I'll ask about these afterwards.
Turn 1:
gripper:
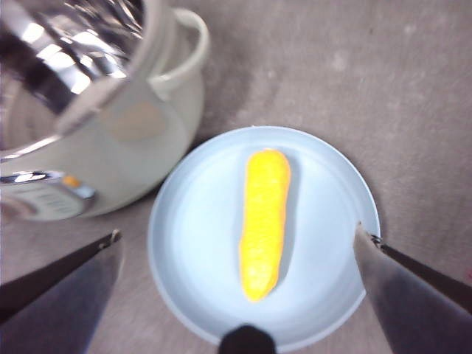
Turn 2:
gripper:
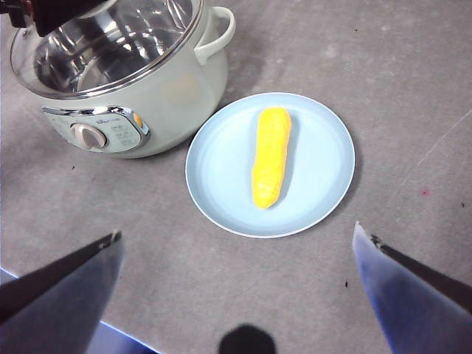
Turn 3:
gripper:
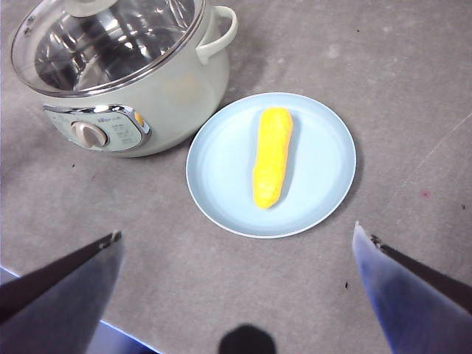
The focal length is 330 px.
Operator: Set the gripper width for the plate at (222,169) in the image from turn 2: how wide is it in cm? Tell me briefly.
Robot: 19.9 centimetres wide.
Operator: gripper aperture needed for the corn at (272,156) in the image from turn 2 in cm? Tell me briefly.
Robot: Probably around 3.6 centimetres.
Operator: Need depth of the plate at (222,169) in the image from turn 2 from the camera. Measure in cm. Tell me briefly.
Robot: 41.6 centimetres or so.
